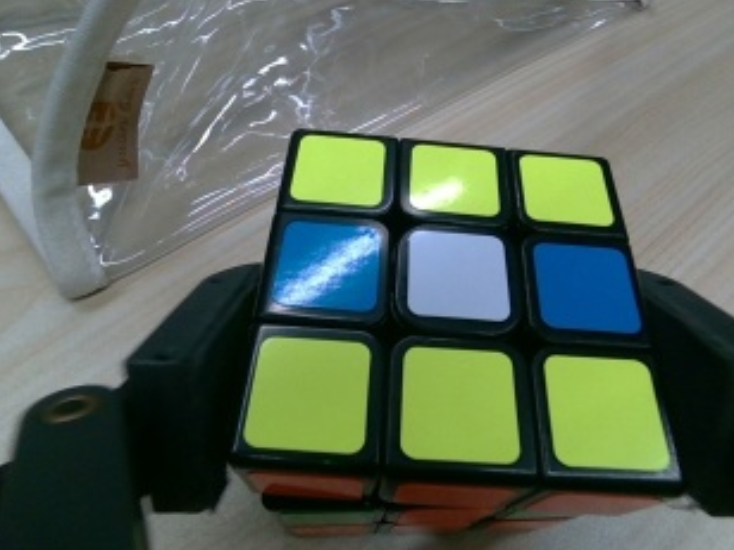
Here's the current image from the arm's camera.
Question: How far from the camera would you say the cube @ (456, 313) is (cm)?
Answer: 6.6 cm.

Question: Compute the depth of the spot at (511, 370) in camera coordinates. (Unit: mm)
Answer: 62 mm.

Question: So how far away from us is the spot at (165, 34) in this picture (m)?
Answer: 0.192 m.

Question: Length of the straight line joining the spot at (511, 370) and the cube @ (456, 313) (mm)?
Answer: 10 mm.

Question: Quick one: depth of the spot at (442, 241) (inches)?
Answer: 2.8 in.

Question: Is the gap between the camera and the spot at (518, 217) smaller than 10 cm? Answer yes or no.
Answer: Yes.

